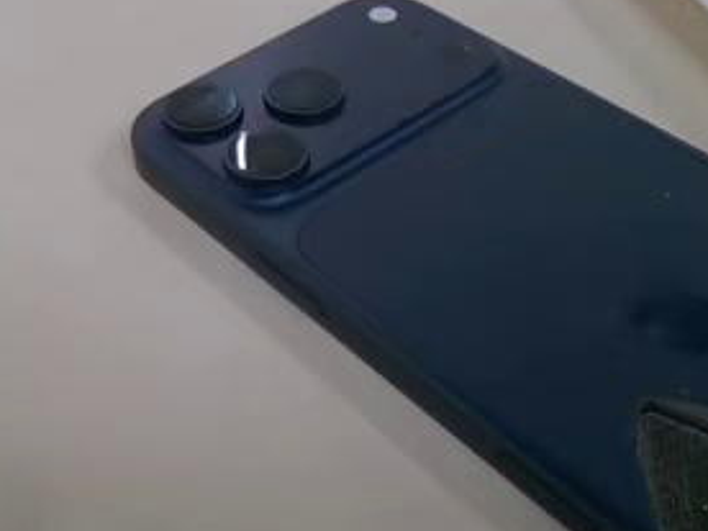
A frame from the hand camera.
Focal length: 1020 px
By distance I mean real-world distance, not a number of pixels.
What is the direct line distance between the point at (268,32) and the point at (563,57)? 6.5cm
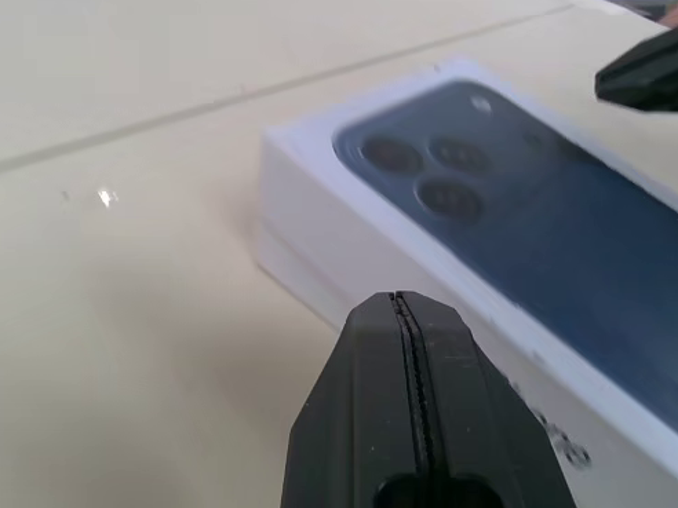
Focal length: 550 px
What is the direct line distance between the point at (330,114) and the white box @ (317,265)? 4.1cm
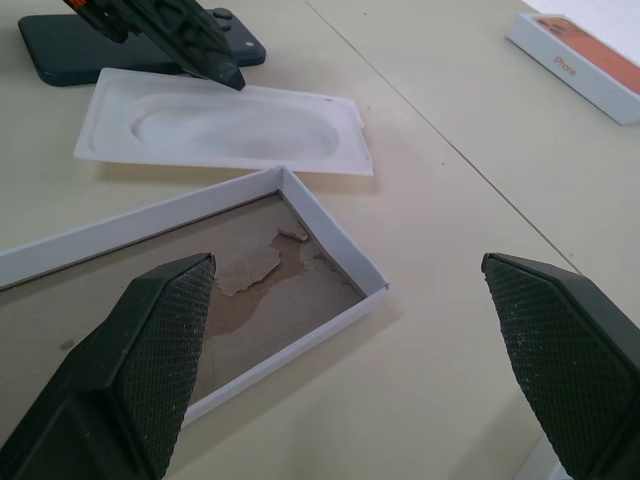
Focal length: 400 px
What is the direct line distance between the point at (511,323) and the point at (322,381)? 10.5cm
